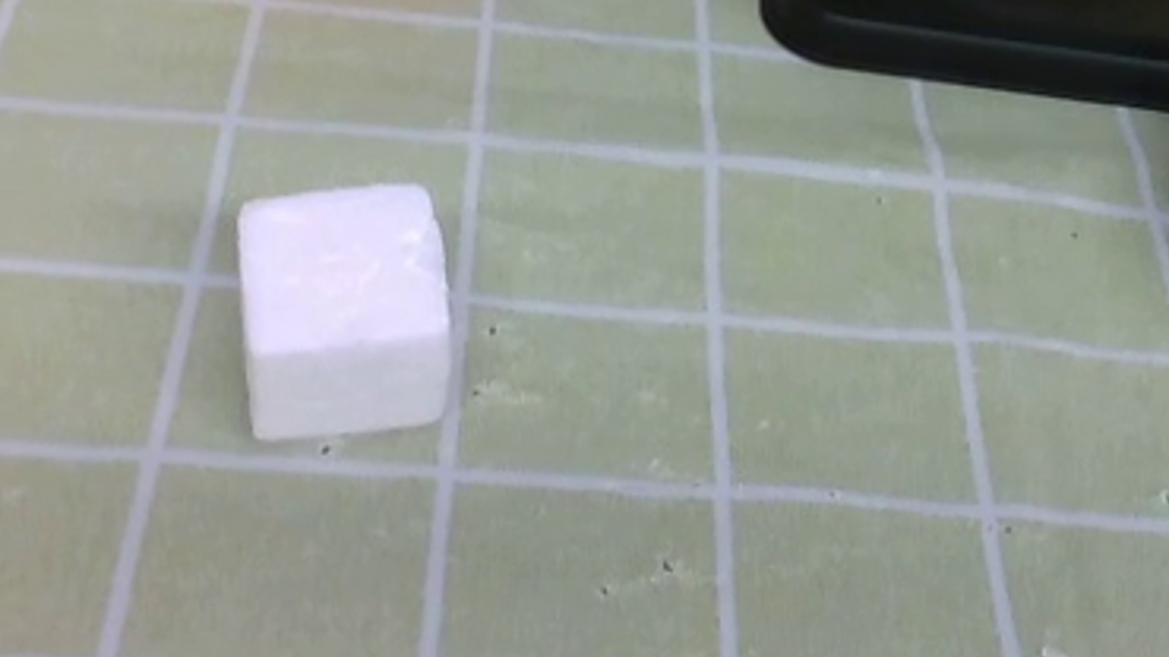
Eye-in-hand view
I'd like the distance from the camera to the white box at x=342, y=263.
It's roughly 12.9 inches from the lens.

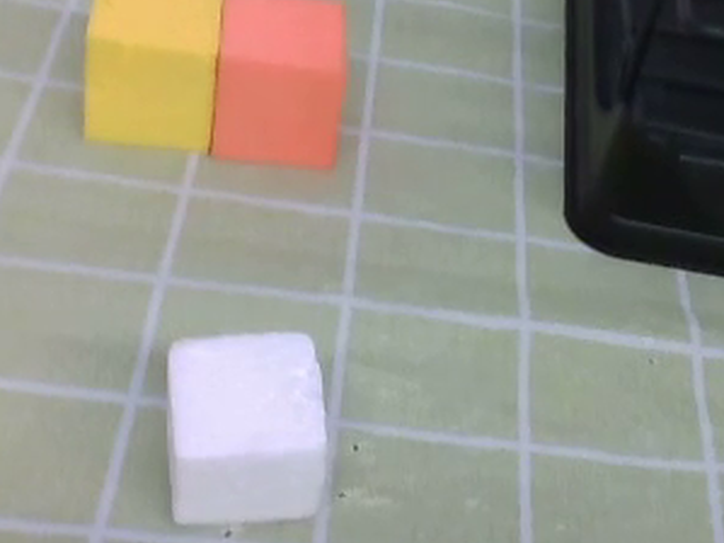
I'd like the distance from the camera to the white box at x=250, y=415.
It's roughly 12.9 inches from the lens.

